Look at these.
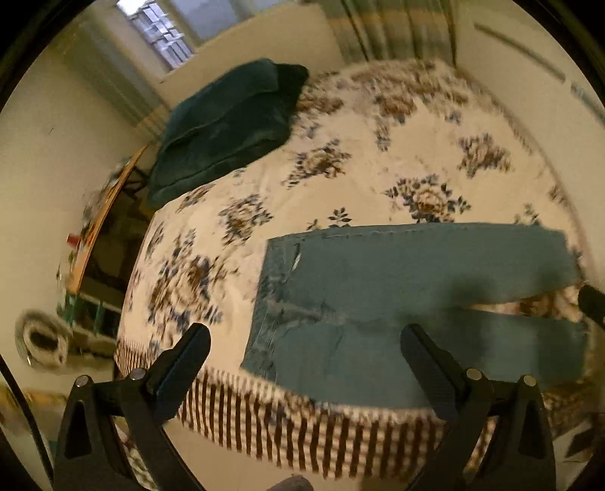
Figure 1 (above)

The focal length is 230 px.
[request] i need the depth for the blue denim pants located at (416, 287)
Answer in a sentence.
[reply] From where the picture was taken, the blue denim pants located at (416, 287) are about 444 millimeters away.
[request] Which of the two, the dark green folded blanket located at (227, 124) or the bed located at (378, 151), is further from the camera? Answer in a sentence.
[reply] Between the dark green folded blanket located at (227, 124) and the bed located at (378, 151), the one lying at greater depth is the dark green folded blanket.
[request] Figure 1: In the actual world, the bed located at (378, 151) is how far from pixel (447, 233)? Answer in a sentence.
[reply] The real-world distance between the bed located at (378, 151) and pixel (447, 233) is approximately 350 millimeters.
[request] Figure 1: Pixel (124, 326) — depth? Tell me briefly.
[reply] The z-distance from the camera to pixel (124, 326) is 755 millimeters.
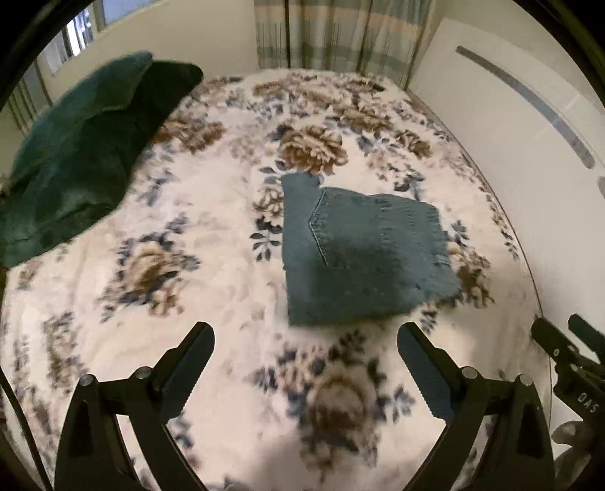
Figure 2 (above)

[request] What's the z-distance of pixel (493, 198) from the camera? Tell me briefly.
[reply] Pixel (493, 198) appears at a camera distance of 513 millimeters.
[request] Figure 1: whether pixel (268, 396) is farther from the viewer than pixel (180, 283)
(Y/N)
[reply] N
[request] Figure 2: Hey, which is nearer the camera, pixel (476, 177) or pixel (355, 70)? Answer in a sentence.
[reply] Comparing pixel (476, 177) with pixel (355, 70), the nearer to the camera is pixel (476, 177).
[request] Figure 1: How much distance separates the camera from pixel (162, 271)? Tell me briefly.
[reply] The camera's distance to pixel (162, 271) comes out to 767 millimeters.
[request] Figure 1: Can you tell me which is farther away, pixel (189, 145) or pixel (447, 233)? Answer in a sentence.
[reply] Between pixel (189, 145) and pixel (447, 233), the object deeper in the scene is pixel (189, 145).
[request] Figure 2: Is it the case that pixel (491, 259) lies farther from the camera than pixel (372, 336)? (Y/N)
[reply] Y
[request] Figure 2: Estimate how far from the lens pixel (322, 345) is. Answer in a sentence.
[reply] Seen from the camera, pixel (322, 345) lies at a depth of 339 millimeters.
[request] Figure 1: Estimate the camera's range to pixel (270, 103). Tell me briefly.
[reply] In camera coordinates, pixel (270, 103) has a depth of 816 millimeters.
